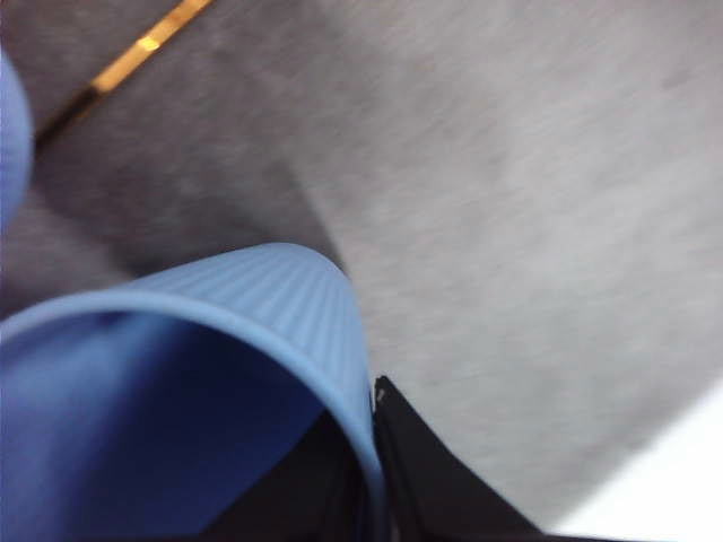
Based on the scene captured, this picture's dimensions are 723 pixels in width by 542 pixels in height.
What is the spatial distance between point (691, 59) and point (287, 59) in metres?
0.159

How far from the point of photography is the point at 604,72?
0.659ft

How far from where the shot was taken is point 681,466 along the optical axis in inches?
9.43

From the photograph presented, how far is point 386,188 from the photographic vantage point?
199 millimetres

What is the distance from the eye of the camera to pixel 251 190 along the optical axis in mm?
193

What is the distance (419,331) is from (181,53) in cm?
13.7

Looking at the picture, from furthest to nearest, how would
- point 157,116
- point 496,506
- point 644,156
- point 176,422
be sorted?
1. point 644,156
2. point 157,116
3. point 176,422
4. point 496,506

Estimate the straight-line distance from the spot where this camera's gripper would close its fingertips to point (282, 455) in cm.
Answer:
4.8

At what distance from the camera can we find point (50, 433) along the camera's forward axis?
108 mm

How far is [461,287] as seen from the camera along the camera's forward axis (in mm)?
210

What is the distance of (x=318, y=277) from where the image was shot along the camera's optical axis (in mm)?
150

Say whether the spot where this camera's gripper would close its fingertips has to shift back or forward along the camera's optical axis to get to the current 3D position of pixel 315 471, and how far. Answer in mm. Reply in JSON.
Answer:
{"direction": "back", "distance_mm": 42}

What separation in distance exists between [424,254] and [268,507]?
14.3 centimetres

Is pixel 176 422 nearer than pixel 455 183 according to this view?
Yes

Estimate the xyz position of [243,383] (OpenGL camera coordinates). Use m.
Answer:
(-0.045, -0.039, -0.181)

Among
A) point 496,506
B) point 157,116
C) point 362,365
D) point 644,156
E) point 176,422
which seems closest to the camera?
point 496,506

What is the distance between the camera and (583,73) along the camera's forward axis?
0.200 m

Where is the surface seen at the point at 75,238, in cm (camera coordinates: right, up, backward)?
(-10.7, 1.2, -18.8)

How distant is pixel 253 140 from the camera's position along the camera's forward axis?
18.9 centimetres

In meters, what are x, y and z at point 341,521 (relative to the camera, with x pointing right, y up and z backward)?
(-0.004, -0.038, -0.078)

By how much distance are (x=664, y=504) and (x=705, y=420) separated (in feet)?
0.146

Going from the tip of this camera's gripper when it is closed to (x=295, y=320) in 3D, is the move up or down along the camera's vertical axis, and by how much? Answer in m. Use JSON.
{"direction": "up", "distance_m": 0.021}

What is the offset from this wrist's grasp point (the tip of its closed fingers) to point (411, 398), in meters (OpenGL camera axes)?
(0.017, -0.024, -0.094)

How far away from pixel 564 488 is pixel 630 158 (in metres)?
0.148

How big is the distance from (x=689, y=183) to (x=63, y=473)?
0.237 meters

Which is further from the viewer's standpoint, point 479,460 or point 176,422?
point 479,460

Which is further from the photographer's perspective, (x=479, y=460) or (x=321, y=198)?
(x=479, y=460)
